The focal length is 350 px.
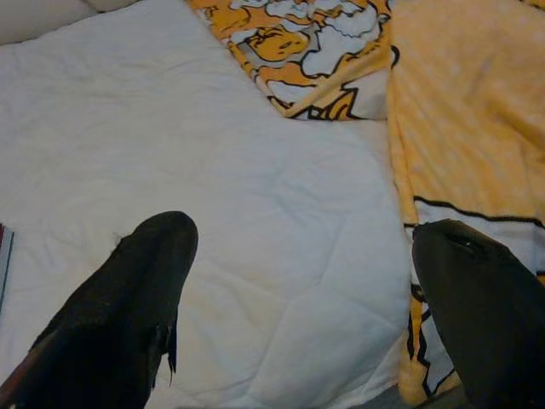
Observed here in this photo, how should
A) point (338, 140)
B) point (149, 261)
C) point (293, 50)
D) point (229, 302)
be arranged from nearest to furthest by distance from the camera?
point (149, 261), point (229, 302), point (338, 140), point (293, 50)

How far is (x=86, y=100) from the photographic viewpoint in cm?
63.2

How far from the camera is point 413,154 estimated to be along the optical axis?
372 mm

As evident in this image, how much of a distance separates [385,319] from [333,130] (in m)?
0.244

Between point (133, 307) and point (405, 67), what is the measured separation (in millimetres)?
428

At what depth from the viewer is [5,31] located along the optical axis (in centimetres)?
90.9

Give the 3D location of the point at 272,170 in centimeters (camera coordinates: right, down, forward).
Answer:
(-0.5, -4.6, 42.4)

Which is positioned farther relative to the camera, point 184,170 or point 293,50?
point 293,50

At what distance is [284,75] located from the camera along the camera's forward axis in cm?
55.1

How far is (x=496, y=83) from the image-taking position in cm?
37.2

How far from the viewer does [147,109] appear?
1.884ft

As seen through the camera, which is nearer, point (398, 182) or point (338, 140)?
point (398, 182)

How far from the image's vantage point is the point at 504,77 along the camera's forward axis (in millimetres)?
368

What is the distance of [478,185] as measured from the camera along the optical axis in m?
0.352

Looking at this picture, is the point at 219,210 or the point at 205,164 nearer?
the point at 219,210

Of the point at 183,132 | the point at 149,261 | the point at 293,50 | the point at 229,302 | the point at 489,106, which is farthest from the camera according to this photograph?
the point at 293,50

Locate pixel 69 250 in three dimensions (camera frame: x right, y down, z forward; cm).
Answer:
(-23.2, 4.5, 38.7)

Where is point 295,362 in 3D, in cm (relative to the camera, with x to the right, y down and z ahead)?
(1.5, 13.4, 30.5)

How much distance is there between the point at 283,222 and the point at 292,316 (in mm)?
99

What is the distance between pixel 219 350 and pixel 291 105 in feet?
1.103

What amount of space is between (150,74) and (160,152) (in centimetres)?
26.5

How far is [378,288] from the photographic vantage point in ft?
1.066

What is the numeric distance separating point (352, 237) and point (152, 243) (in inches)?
11.52
